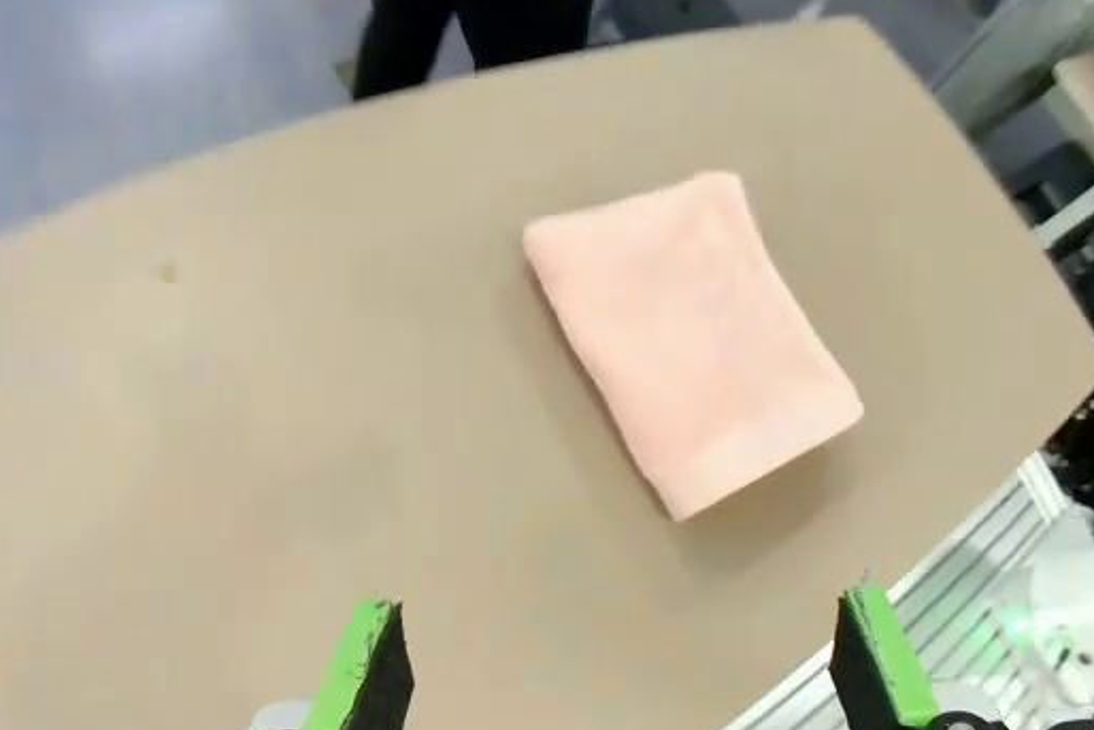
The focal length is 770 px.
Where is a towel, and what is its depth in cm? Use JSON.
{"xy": [718, 379], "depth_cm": 56.7}
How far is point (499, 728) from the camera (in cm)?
47.3
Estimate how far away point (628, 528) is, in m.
0.56
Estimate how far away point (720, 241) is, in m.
0.63
